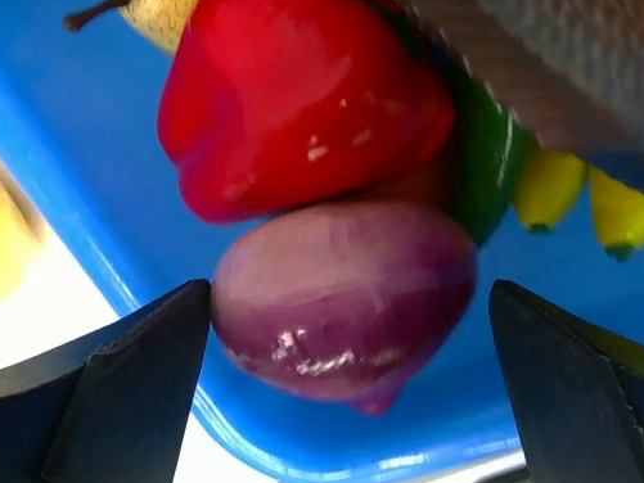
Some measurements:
- From this vantage point, how far off is the spot at (94, 348) (mm)?
- Maybe 96 mm.
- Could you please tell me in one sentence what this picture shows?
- Two dark gripper fingers are positioned on either side of a shiny purple onion, with a red pepper and other colorful items near it in a blue container.
- Is the distance from the camera to the spot at (563, 87) smaller than the distance from the camera to the spot at (108, 204)?
- yep
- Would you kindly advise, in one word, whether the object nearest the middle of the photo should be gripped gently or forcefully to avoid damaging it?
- Gently
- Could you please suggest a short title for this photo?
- Colorful Produce in a Blue Tray
- How far does the camera sit from the glossy purple toy onion at (324, 333) (mm)?
- That's 122 mm.
- Let me check the distance from the glossy purple toy onion at (324, 333) to the spot at (108, 204). [mm]
- 75 mm
